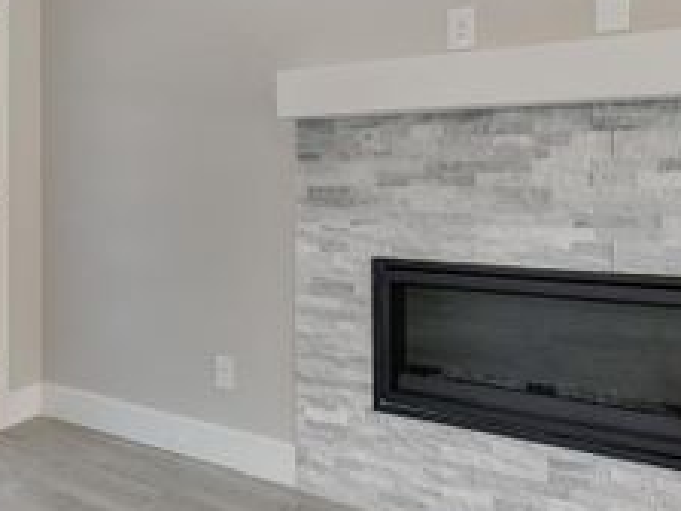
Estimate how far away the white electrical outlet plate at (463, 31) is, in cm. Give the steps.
Edge pixels: (461, 6), (461, 49)
Actual size ≈ 13.9 cm
Size in the image = 49 − 6 = 43 px
Focal length ≈ 590 px
Distance = focal length × actual size ÷ size in the image = 590 × 13.9 ÷ 43 = 190.7 cm
